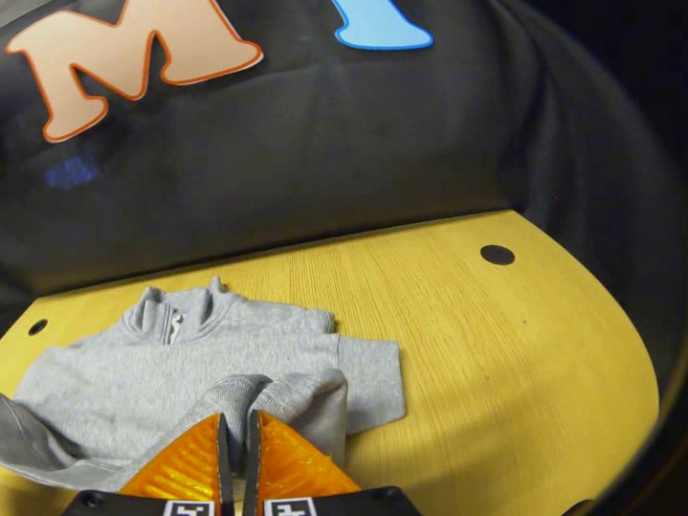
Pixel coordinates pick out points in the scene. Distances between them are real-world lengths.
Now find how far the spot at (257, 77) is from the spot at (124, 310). approximately 478 millimetres
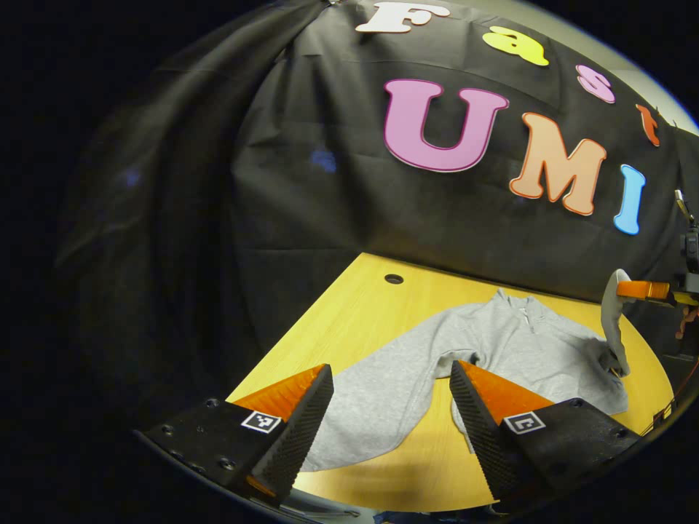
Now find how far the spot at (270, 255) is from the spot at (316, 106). approximately 516 millimetres
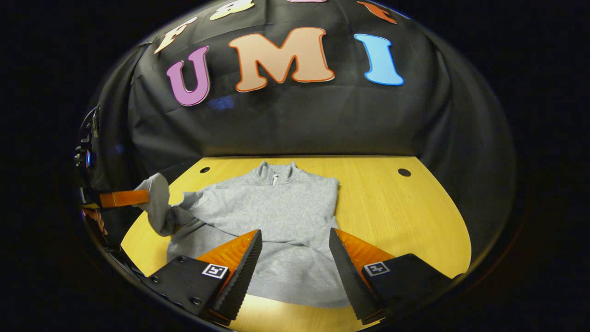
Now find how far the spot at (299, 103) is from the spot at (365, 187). approximately 419 millimetres
